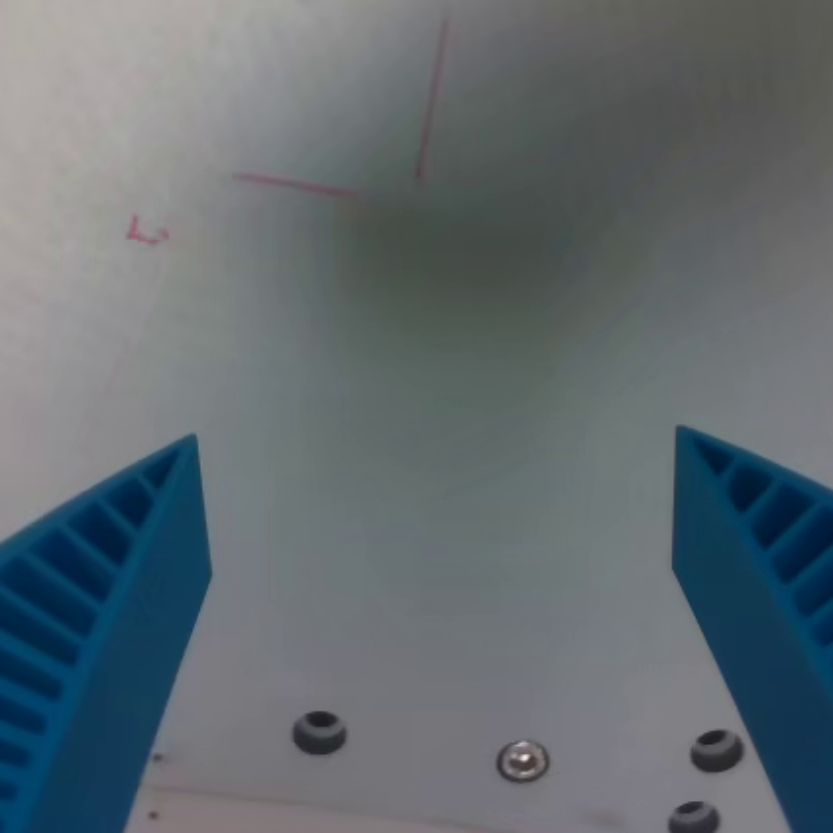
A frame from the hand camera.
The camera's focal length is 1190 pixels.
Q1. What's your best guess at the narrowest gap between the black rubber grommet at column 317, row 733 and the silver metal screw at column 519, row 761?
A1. 5.1 centimeters.

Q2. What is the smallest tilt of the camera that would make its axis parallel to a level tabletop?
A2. 67 deg.

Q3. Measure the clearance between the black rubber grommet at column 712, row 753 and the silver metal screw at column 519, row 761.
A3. 4.8 centimeters.

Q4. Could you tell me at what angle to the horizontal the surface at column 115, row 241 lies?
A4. 0 deg.

